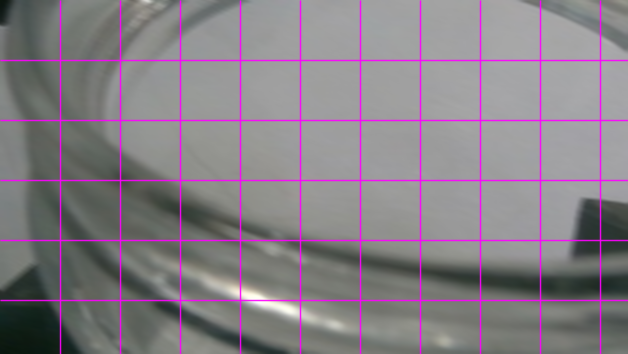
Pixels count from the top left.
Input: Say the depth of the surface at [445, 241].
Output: About 21.1 cm.
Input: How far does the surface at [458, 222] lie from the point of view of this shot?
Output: About 22.0 cm.
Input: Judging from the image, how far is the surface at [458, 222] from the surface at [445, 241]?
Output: About 1.4 cm.
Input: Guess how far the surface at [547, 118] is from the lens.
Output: About 27.1 cm.
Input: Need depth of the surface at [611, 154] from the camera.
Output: About 25.5 cm.
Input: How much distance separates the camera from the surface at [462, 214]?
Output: About 22.4 cm.
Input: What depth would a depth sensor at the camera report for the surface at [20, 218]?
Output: About 25.2 cm.
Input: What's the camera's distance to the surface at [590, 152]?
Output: About 25.5 cm.
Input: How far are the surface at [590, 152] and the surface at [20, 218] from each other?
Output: About 31.5 cm.
